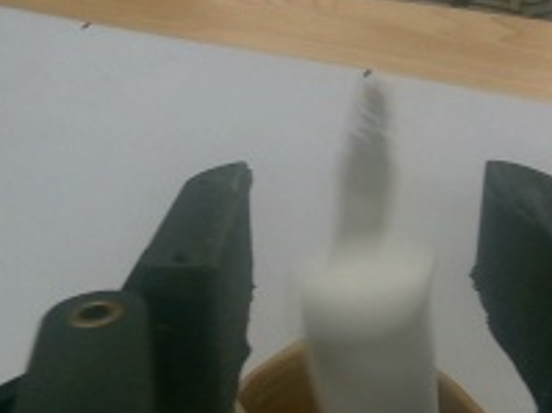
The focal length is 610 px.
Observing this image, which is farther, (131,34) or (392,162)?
(131,34)

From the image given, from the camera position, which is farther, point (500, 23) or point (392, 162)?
point (500, 23)

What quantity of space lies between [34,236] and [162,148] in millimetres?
75

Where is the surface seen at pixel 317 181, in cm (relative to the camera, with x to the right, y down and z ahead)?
(2.0, -1.2, 28.6)

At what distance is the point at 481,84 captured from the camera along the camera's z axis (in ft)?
1.120

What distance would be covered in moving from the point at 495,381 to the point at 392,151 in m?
0.123

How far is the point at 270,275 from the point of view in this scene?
0.836ft

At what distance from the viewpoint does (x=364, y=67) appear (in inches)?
14.56

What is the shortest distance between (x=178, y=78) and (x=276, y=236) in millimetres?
136

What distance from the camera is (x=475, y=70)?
13.76 inches

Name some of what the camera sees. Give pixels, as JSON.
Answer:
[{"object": "stick", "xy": [375, 342]}]

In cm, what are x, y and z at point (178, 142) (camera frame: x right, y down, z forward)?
(-5.0, -3.3, 32.1)

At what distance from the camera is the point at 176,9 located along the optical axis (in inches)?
17.64

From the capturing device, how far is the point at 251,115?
0.325 meters

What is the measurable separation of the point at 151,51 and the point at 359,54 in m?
0.129

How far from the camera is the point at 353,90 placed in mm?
324

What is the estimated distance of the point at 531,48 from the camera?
0.355 metres

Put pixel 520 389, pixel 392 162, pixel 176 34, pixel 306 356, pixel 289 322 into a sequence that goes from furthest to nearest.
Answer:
pixel 176 34
pixel 392 162
pixel 289 322
pixel 520 389
pixel 306 356
